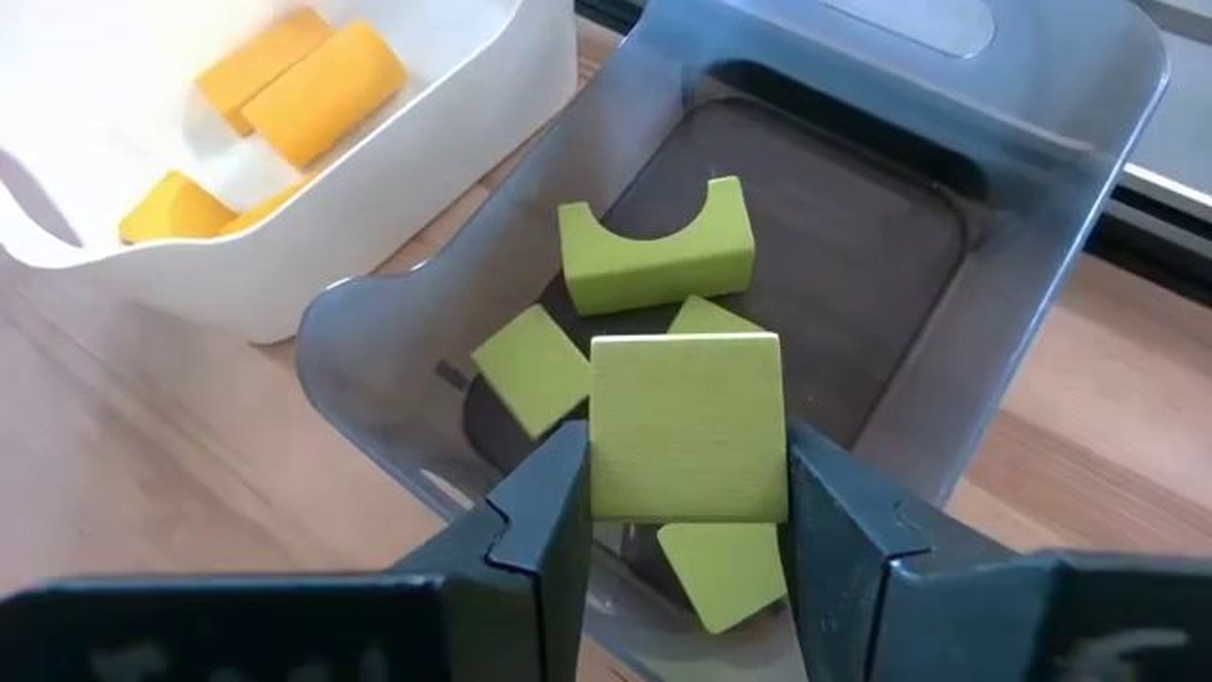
Operator: which one is more distant the light green block seen at column 625, row 273 or the yellow block seen at column 347, row 76
Robot: yellow block
